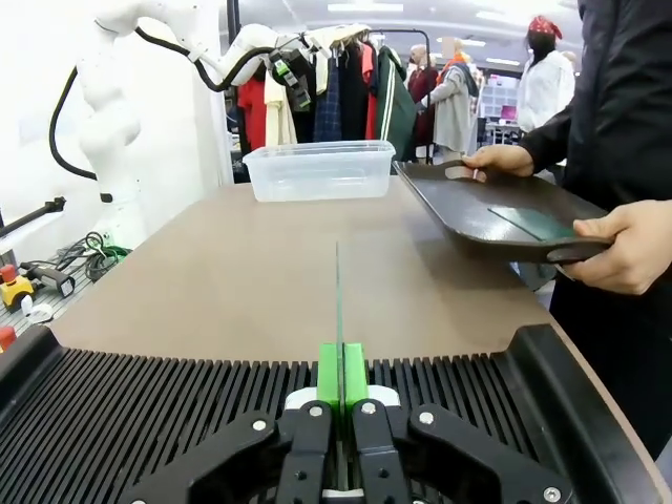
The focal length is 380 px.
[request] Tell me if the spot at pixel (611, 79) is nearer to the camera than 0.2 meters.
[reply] nope
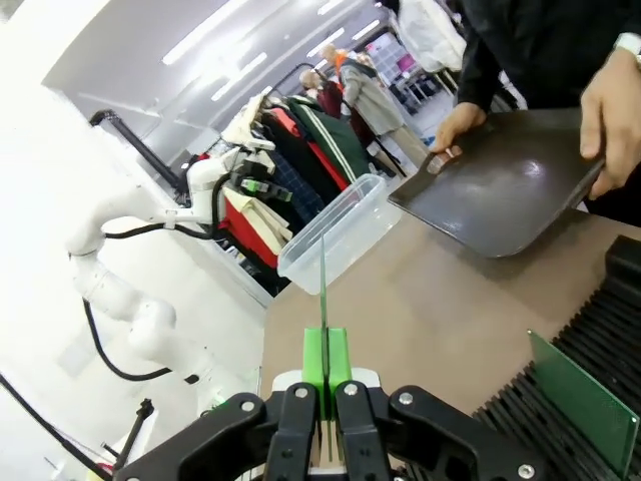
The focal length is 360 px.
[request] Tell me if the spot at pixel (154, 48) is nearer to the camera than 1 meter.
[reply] nope
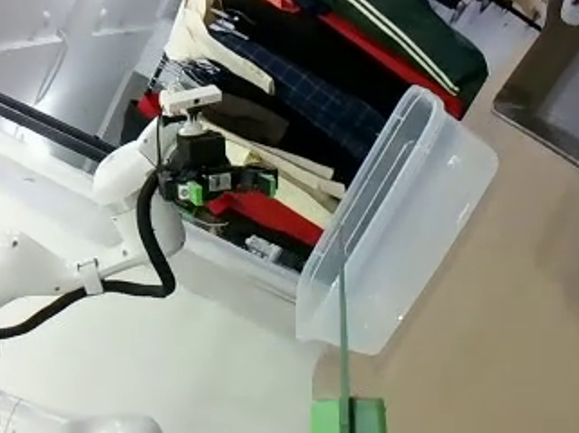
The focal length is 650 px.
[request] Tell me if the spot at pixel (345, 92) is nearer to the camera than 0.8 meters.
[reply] nope
